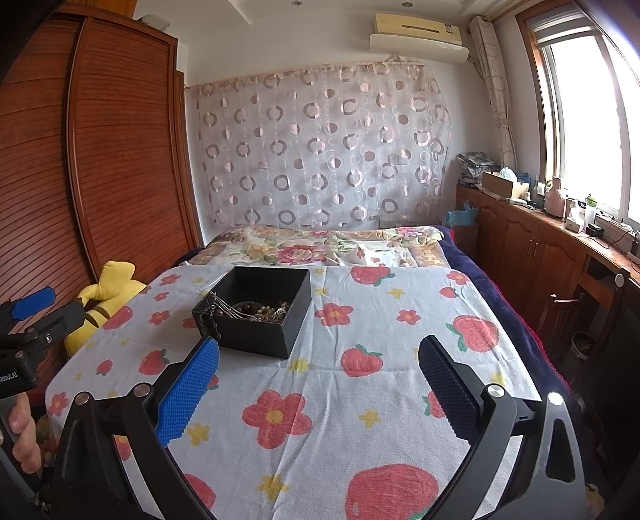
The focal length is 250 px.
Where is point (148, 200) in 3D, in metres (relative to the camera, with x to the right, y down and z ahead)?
(-0.829, -0.337, 0.957)

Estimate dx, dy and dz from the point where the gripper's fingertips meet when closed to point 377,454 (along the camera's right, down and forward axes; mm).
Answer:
(50, 124, 37)

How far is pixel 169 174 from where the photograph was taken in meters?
1.095

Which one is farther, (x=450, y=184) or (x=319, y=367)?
(x=450, y=184)

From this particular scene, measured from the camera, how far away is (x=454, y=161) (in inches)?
71.75

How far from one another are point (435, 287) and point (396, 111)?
76.17 inches

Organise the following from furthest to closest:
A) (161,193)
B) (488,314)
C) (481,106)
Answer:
(481,106), (161,193), (488,314)

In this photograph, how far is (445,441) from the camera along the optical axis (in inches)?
6.42

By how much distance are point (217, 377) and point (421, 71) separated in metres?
2.443

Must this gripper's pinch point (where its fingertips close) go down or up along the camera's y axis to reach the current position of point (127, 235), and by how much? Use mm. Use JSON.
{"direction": "up", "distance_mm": 187}

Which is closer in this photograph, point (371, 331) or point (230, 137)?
point (371, 331)

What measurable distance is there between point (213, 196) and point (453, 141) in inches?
90.49

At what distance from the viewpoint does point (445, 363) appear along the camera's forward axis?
7.9 centimetres

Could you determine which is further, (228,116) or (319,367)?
(228,116)

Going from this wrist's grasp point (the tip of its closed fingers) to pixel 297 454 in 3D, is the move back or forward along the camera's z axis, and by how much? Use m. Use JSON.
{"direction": "forward", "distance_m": 0.042}

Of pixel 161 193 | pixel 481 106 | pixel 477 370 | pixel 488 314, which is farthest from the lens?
pixel 481 106

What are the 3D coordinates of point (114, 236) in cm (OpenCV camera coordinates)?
(-84.5, -13.9, 75.2)

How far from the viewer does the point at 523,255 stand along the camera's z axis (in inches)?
43.22

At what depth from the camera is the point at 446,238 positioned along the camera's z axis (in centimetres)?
127.5

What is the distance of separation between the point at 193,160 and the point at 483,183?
2.566 meters

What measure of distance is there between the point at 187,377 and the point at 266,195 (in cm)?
222.0

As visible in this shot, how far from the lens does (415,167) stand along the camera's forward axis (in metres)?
1.892

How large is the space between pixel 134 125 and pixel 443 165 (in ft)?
7.420

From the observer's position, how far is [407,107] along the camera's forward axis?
1.659 m

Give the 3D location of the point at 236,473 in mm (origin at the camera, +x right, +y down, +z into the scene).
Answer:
(-72, 177, 151)

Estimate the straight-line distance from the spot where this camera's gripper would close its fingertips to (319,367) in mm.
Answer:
159

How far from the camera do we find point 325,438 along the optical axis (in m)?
0.187
